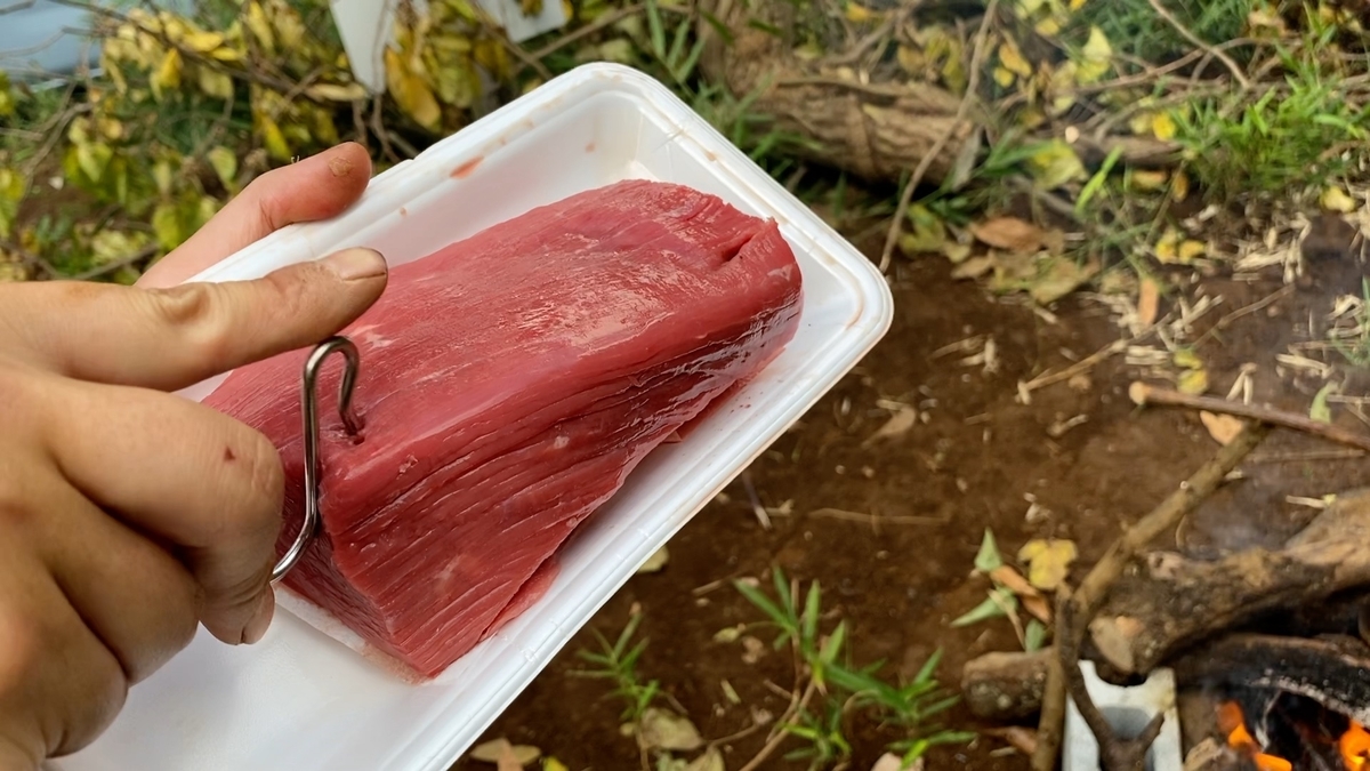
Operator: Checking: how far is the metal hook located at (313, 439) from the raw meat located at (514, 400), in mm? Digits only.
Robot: 41
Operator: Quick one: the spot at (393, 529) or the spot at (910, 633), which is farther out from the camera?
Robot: spot at (910, 633)
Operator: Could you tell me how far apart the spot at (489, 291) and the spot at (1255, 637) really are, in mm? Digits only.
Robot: 208
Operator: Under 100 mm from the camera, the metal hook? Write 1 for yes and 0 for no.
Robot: 0
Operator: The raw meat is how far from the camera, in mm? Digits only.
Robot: 253
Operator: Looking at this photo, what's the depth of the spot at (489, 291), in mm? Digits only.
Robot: 272
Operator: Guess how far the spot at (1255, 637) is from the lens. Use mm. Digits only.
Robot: 312
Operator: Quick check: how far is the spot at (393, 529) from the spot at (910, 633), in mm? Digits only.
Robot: 187
